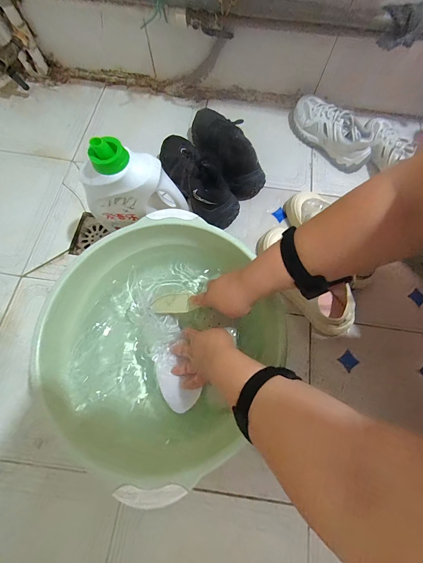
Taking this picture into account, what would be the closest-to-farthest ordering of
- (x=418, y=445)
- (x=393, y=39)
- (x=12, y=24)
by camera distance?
(x=418, y=445) → (x=393, y=39) → (x=12, y=24)

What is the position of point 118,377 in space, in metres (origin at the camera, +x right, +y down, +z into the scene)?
(-0.158, 0.159, 0.542)

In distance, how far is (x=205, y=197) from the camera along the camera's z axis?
0.58 meters

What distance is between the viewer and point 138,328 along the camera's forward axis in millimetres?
550

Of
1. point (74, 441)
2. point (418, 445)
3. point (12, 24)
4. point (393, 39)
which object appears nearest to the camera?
point (418, 445)

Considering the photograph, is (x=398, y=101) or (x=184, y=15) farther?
(x=398, y=101)

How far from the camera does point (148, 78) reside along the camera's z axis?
29.17 inches

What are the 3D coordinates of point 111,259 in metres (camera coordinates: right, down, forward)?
(-0.171, -0.046, 0.509)

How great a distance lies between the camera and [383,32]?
47.6 cm

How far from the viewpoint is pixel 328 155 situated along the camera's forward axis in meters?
0.68

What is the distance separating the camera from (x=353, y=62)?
1.924ft

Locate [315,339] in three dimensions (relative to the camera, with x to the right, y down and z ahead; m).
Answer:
(0.214, 0.110, 0.585)

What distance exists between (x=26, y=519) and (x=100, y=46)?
38.33 inches

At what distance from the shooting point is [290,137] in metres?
0.70

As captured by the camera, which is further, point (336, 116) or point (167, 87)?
point (167, 87)

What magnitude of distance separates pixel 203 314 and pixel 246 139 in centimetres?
39.0

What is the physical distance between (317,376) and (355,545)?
375 millimetres

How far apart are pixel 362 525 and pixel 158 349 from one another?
1.314ft

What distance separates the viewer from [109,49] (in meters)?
0.66

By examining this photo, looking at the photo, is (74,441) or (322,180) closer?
(74,441)

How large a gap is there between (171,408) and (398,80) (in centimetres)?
90.4

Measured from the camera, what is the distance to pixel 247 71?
0.65 m

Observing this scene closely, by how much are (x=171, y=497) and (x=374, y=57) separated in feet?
2.97
